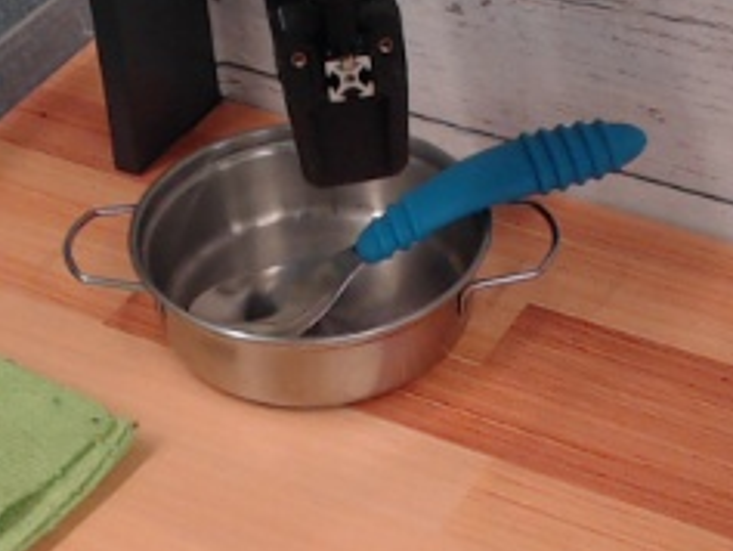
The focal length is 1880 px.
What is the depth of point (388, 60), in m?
0.427
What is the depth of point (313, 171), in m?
0.448
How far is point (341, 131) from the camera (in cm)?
44.8
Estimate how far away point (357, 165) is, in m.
0.455
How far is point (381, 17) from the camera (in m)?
0.420
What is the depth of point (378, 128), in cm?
44.9
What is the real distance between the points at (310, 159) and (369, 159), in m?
0.016
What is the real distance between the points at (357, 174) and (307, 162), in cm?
1.5
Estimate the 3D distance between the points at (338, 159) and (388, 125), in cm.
1.5
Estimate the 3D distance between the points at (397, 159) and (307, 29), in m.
0.043
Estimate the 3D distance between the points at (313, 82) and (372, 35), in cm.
1.7
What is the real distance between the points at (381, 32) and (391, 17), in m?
0.004
